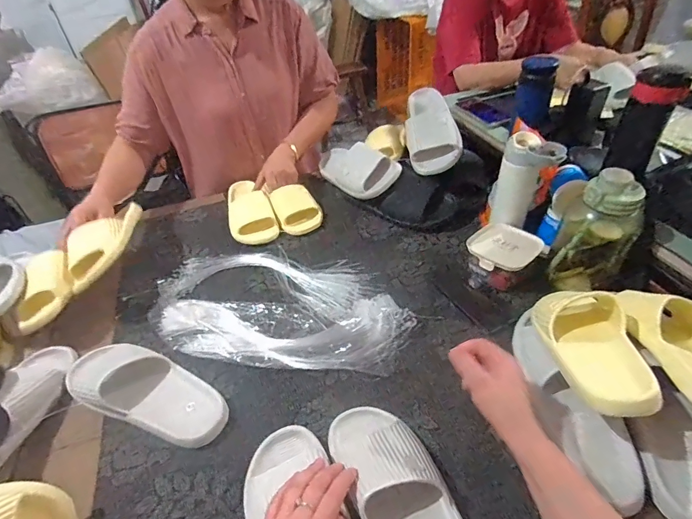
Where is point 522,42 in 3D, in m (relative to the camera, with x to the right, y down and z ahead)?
(0.586, -0.725, 1.343)

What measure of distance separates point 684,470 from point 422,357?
32.1 centimetres

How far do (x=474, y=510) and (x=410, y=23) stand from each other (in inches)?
100.57

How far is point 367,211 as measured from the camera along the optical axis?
2.956 ft

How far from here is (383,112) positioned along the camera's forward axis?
2746mm

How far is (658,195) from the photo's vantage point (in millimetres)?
694

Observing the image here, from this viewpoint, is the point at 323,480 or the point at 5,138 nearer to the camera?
the point at 323,480

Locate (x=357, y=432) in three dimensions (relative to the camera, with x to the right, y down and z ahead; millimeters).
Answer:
(13, 220, 506)

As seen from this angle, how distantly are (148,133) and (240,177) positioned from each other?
0.762 feet

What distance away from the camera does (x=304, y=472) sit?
1.440 ft

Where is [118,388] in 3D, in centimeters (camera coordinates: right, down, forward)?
(-33.6, 19.0, 57.4)

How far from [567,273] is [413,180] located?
0.357 meters

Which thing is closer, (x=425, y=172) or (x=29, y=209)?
(x=425, y=172)

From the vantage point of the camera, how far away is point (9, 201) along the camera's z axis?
1.245m

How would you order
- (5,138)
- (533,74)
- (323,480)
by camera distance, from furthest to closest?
1. (5,138)
2. (533,74)
3. (323,480)

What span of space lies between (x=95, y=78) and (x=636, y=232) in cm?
252.3

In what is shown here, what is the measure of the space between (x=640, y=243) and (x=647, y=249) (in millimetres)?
14

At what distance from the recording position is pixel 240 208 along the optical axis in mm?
910

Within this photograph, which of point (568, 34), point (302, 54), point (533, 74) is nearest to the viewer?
point (533, 74)

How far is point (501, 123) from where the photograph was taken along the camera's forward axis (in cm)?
96.8

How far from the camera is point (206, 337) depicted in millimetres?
652

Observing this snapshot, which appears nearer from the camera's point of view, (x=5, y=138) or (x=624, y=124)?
(x=624, y=124)

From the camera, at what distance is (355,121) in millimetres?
2829
